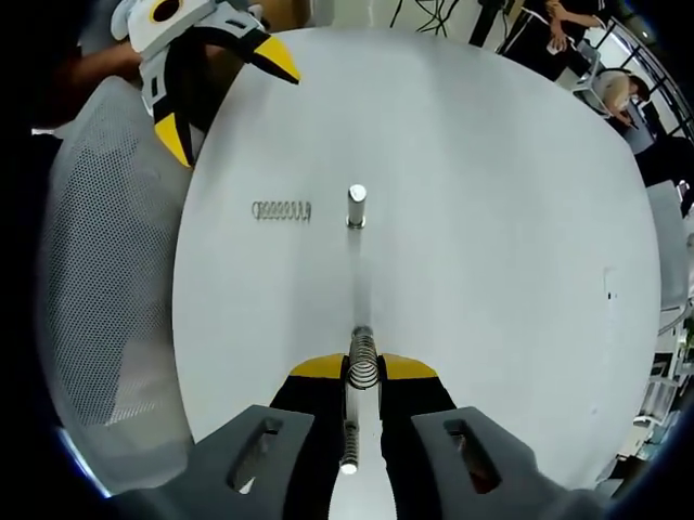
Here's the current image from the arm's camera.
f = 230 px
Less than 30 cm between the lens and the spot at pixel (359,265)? Yes.
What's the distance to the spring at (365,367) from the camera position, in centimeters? It's about 10.4 cm away.
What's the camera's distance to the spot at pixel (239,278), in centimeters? I'd estimate 18.4 cm.
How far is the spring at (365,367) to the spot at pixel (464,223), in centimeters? That's roughly 15.8 cm.
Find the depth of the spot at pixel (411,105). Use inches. 8.7 in.
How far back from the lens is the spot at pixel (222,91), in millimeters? Approximately 232 mm.
